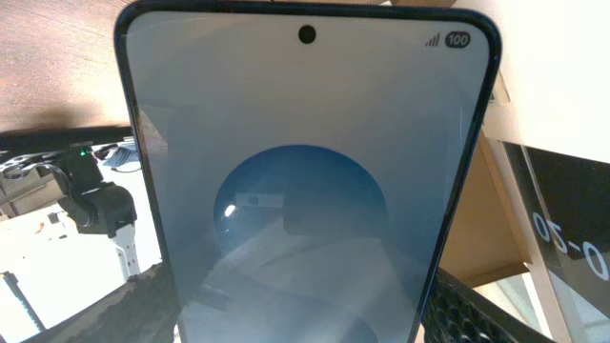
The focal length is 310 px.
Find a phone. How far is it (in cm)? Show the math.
Position in the image: (308, 105)
Opposite edges: (144, 171), (465, 171)
Size in the image = 465 - 144 = 321 px
Real size ≈ 7.7 cm
Depth = focal length * real size / size in the image = 310 * 7.7 / 321 = 7.4 cm
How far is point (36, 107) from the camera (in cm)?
35.5
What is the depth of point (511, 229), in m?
0.930
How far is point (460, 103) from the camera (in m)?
0.067
